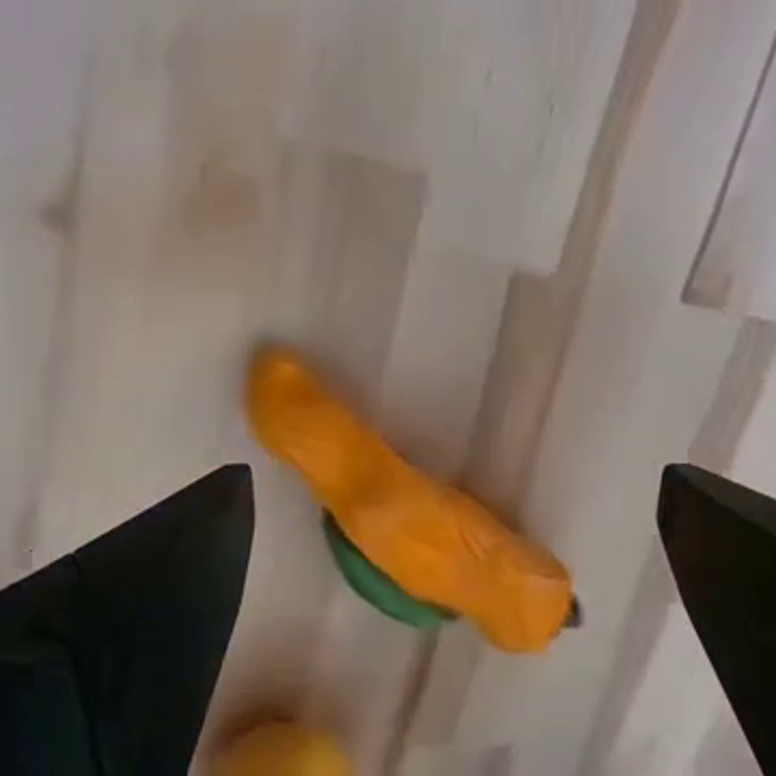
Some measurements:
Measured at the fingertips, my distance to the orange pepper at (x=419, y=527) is 8.6cm.
